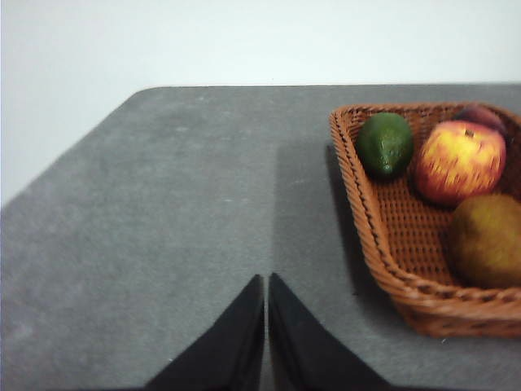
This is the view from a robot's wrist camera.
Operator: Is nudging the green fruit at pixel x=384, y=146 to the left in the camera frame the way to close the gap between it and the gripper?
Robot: Yes.
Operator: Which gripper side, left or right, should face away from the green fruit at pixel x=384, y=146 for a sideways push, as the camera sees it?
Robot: Left.
